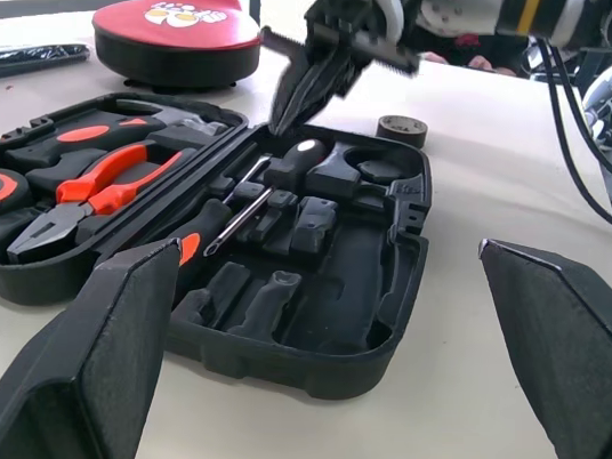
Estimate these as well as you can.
[request] What's the distance to the surface at (x=595, y=298) from the camera position in centimeters? Number only.
[reply] 7
[request] Where along the depth axis is the surface at (x=156, y=64), counting from the camera in centimeters? Number only.
[reply] 47
[request] The surface at (x=214, y=117) or the screwdriver handle @ (x=298, y=160), farther from camera?
[reply] surface at (x=214, y=117)
[request] how far away is the surface at (x=377, y=343) from the camera in this shot
Measure in centimeters. Number only.
[reply] 19
[request] Distance, the surface at (x=377, y=343) to the screwdriver handle @ (x=298, y=160) in centimeters? Number only.
[reply] 16
[request] From the camera, how far is the surface at (x=328, y=322) in centimeters? Number only.
[reply] 21
